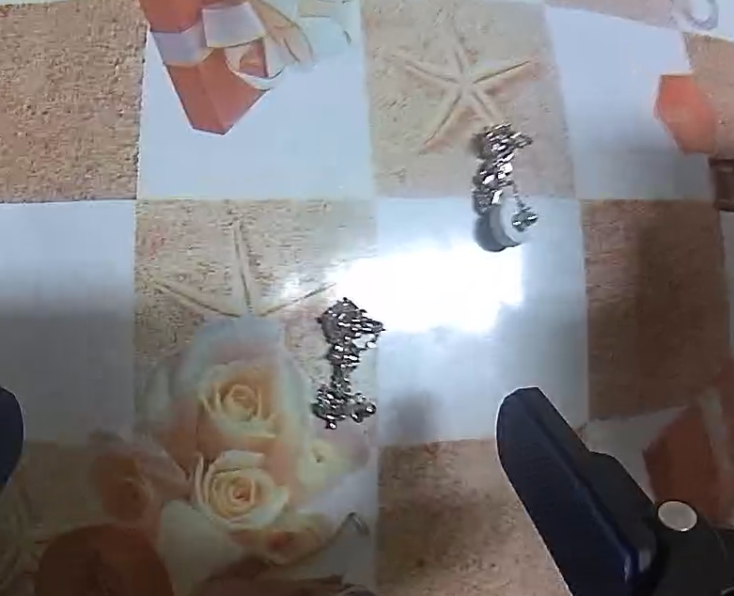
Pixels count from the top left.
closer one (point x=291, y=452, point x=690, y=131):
point x=291, y=452
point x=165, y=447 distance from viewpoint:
14 centimeters
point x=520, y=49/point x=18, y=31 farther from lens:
point x=520, y=49
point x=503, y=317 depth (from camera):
16 centimeters
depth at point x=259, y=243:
15 centimeters
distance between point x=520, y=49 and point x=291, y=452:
14 centimeters
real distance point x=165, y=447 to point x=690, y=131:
20 centimeters
